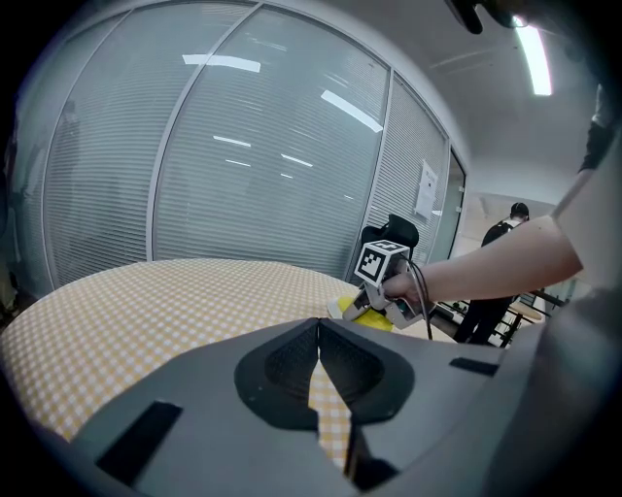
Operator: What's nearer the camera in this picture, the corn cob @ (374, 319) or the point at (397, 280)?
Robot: The point at (397, 280)
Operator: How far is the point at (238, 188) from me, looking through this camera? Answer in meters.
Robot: 0.560m
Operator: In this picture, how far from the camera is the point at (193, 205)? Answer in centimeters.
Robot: 50.1cm
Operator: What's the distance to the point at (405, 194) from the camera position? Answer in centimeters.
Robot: 96.1cm
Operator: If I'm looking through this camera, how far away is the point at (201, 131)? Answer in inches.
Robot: 16.7in
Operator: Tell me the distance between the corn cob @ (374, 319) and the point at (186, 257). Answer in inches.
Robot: 29.4in
